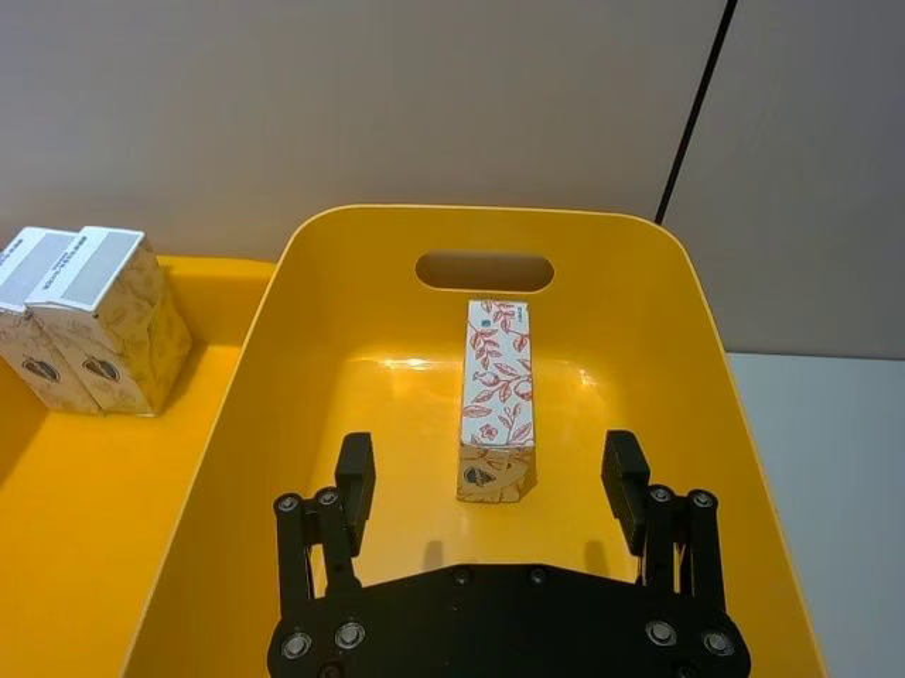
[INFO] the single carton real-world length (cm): 11.3
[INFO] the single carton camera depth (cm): 28.4
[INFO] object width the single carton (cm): 3.6
